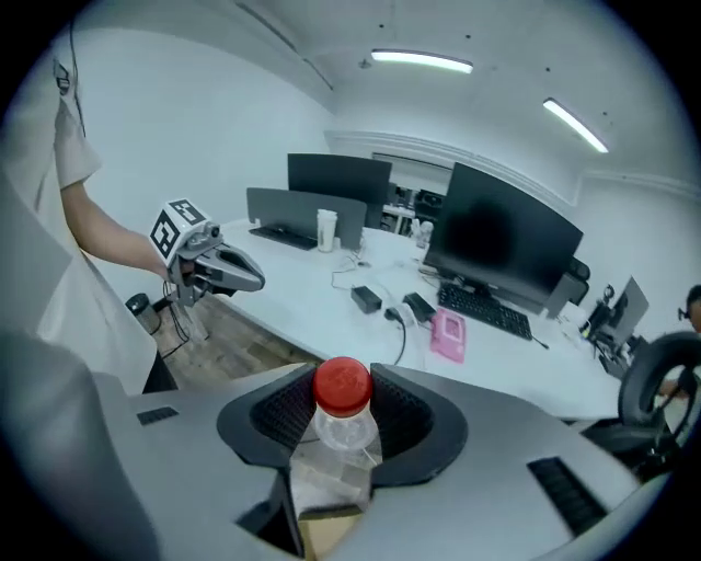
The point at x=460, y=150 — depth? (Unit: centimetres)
It's 203.5 cm away.
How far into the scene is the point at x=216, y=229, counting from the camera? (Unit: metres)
Approximately 0.220 m.
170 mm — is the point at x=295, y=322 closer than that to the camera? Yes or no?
no
